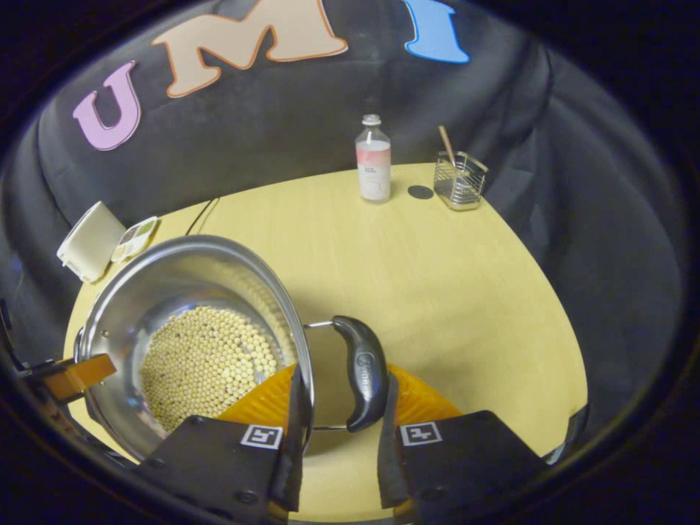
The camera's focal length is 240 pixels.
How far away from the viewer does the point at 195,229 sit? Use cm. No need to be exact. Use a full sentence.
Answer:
In camera coordinates, the point at 195,229 has a depth of 47 centimeters.
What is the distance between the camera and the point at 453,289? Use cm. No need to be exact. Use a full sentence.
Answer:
The camera sees the point at 453,289 at a depth of 32 centimeters.
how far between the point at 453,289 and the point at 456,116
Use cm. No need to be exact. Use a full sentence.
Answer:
distance from the point at 453,289 to the point at 456,116 is roughly 50 centimeters
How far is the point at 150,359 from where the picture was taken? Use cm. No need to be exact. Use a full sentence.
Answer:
The point at 150,359 lies at roughly 18 centimeters from the camera.
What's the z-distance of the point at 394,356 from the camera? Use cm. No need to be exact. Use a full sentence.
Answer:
The point at 394,356 sits 27 centimeters from the camera.
